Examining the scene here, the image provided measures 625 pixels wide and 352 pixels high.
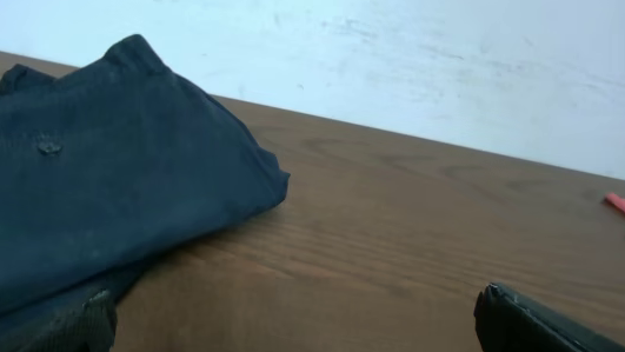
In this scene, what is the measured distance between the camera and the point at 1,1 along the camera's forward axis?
51.9 cm

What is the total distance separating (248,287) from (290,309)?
0.120ft

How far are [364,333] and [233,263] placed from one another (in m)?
0.119

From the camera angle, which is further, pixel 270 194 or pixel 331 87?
pixel 331 87

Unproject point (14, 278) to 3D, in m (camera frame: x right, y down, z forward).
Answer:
(-0.165, 0.057, 0.203)

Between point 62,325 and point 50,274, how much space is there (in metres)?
0.177

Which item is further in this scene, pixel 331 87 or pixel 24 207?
pixel 331 87

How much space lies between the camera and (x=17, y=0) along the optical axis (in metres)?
0.518

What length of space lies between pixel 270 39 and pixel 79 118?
1.016ft

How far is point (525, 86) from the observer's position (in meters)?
0.598

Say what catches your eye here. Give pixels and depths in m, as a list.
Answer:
- pale wall (390, 30): 0.550 m

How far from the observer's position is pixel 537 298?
0.377 meters

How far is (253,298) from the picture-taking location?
29.5cm

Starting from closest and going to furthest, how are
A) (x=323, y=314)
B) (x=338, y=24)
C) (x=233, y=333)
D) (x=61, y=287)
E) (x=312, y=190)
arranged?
(x=61, y=287)
(x=233, y=333)
(x=323, y=314)
(x=312, y=190)
(x=338, y=24)

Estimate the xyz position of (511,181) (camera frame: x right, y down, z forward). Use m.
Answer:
(0.298, 0.009, 0.584)

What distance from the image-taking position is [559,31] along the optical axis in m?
0.555

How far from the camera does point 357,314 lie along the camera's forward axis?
1.005 ft

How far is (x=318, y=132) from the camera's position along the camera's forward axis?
568 mm
